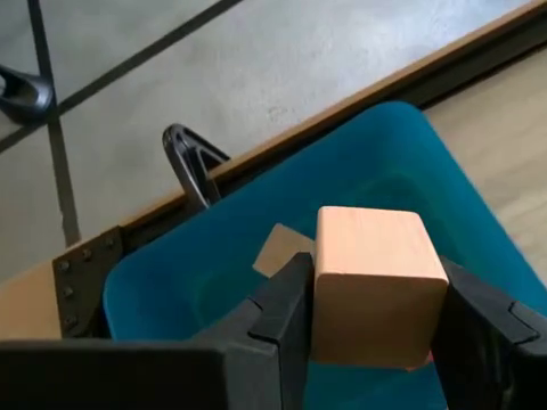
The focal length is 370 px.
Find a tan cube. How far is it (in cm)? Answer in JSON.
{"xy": [381, 279], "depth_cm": 8.2}
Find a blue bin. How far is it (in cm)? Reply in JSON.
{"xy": [381, 164], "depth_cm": 22.2}
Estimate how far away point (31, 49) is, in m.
1.828
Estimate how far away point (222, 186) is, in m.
0.256
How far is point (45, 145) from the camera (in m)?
1.604
